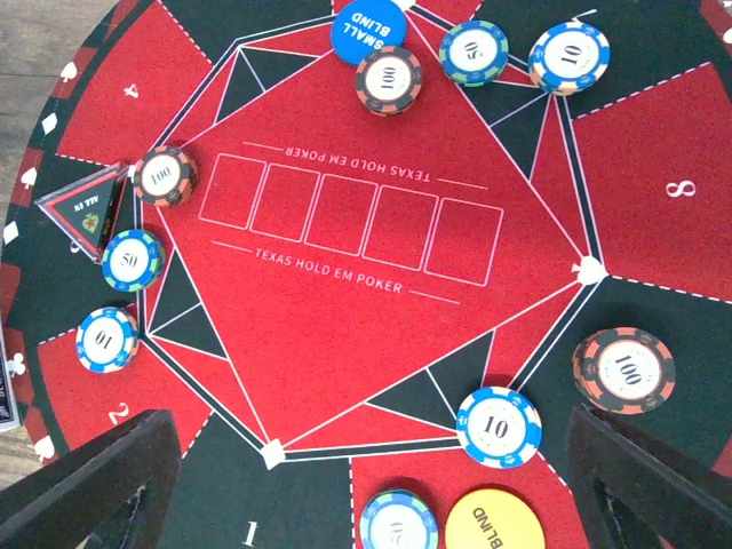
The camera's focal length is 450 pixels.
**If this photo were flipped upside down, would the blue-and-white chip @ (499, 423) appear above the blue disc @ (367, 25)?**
yes

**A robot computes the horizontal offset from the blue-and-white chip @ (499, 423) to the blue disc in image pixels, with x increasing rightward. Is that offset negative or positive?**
negative

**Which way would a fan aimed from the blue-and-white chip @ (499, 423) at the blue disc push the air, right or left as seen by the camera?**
left

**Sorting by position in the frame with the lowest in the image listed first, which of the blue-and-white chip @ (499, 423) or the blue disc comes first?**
the blue-and-white chip

